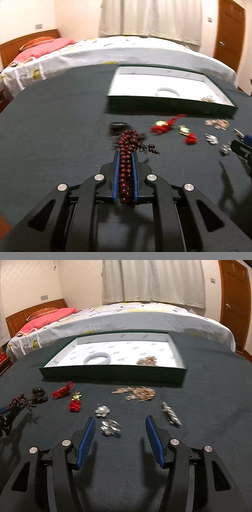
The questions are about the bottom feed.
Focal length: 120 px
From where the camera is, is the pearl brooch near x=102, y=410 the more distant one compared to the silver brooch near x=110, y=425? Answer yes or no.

Yes.

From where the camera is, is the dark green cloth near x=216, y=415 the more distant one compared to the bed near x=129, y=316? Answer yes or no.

No.

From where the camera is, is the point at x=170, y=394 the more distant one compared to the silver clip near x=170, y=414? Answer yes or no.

Yes.

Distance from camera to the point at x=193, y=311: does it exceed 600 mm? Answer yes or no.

Yes.

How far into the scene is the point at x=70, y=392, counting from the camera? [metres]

Its depth is about 0.210 m.

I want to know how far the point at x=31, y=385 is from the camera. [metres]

Close to 0.241 m.

